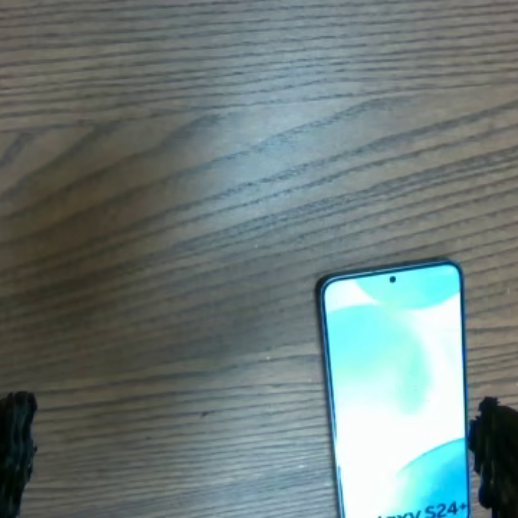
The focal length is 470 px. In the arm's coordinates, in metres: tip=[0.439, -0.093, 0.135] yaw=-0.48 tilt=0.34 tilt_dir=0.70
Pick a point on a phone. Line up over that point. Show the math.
Phone: pixel (390, 308)
Going straight down, the gripper lands at: (219, 286)
Error right in the picture ≈ 0.087 m
Error up in the picture ≈ -0.011 m
Picture right, in the arm's axes = (cos(yaw), sin(yaw)) = (cos(-0.48), sin(-0.48)) = (0.887, -0.462)
Picture up, in the arm's axes = (-sin(yaw), cos(yaw)) = (0.462, 0.887)
Move = error right × picture right + error up × picture up = 0.087 × (0.887, -0.462) + (-0.011) × (0.462, 0.887) = (0.072, -0.050) m
Target = tip + move = (0.439, -0.093) + (0.072, -0.050) = (0.511, -0.143) m
Length of the move = √(0.072² + (-0.050)²) = 0.088 m
Already lined up (within 0.02 m)? 0.088 ≥ 0.02, so no
